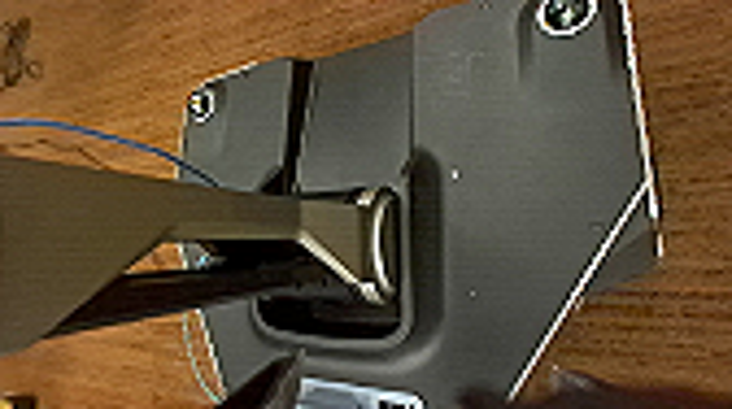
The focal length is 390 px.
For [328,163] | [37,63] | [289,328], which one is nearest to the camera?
[289,328]

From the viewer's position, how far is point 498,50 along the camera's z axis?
0.446m

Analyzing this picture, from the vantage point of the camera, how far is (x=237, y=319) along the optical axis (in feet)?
1.772

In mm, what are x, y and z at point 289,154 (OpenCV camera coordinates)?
(-112, -73, 568)

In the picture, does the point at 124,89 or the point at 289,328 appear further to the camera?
the point at 124,89

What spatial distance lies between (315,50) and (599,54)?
0.613m

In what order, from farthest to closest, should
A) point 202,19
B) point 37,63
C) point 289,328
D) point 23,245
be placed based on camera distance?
point 37,63, point 202,19, point 289,328, point 23,245

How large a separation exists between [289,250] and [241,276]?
0.071 m

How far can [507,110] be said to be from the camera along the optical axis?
430 millimetres

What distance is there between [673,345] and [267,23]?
97.1cm

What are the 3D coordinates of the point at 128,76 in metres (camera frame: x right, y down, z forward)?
(-0.697, -0.376, 1.140)

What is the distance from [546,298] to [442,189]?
0.151 m

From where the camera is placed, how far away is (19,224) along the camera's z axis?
0.160m

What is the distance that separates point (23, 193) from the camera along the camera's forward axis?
16.0cm

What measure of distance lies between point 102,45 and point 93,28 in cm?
12.0

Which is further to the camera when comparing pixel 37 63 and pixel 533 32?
pixel 37 63

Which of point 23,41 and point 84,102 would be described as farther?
point 23,41

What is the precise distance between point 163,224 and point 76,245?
0.139 feet

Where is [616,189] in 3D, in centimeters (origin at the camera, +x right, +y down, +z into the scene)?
(23.5, -1.4, 37.1)

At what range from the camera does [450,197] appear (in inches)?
16.96

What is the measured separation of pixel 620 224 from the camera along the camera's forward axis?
0.363 meters

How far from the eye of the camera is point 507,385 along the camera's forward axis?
0.374 metres

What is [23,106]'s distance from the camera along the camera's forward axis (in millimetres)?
1439
